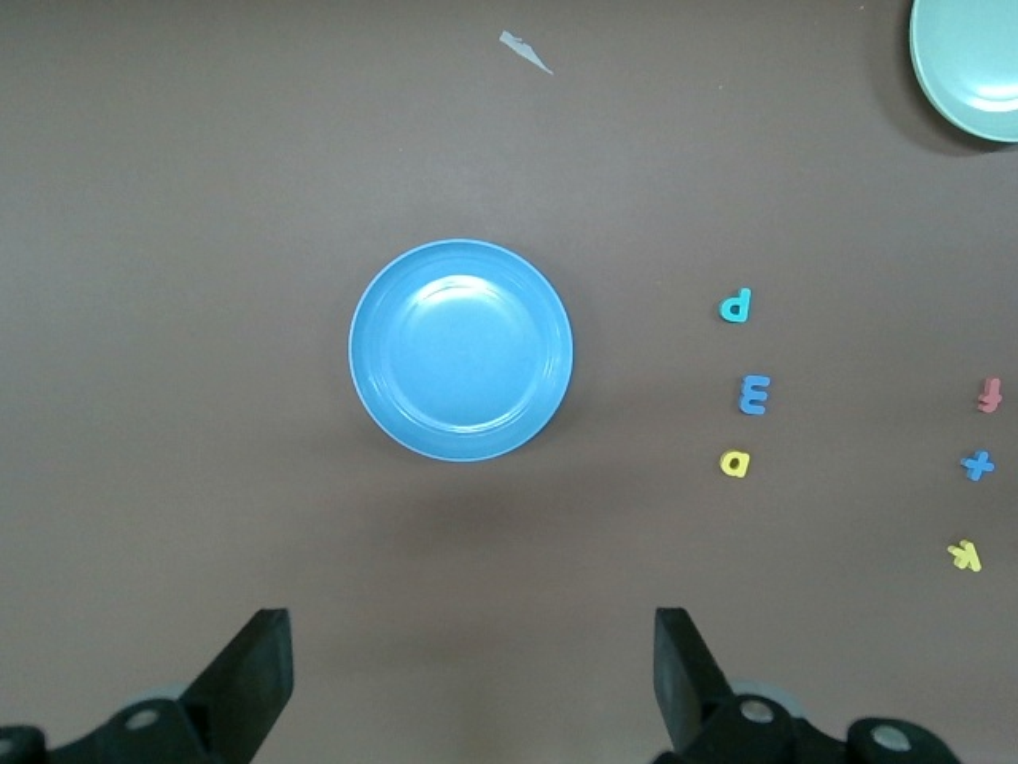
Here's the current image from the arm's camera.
In reality, the blue plate is 19.8 cm wide.
Along the camera's viewing axis, the blue plate is 56.4 cm out.
